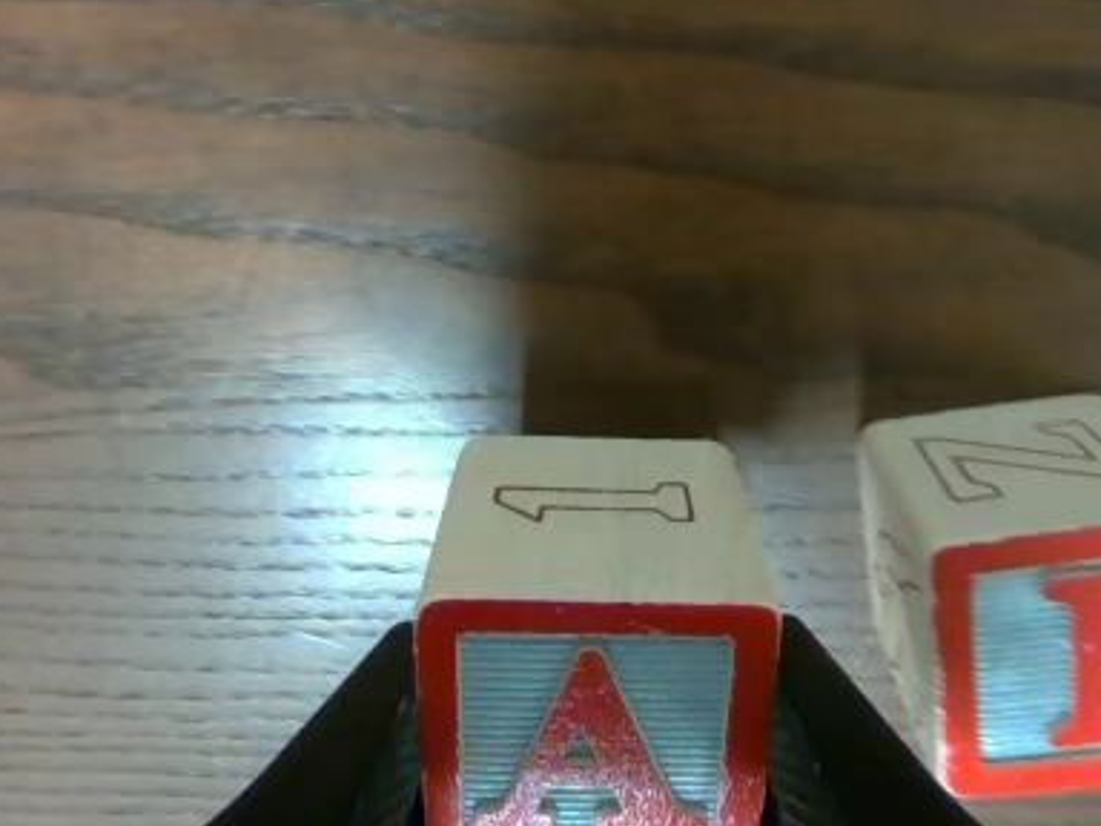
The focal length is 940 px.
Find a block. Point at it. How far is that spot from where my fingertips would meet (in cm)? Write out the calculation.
Where the fingertips would meet: at (577, 669), depth ≈ 9.5 cm
Block: at (1059, 540), depth ≈ 8.4 cm
Ahead = object depth - fingertip depth = 8.4 - 9.5 = -1.1 cm
Right of the fingertips ≈ 4.4 cm
Down from the fingertips ≈ -1.5 cm
Total distance = √(ahead² + right² + down²) = √((-1.1)² + 4.4² + (-1.5)²) = 4.8 cm
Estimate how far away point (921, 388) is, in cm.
11.2
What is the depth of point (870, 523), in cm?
11.3
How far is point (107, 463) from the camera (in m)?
0.12
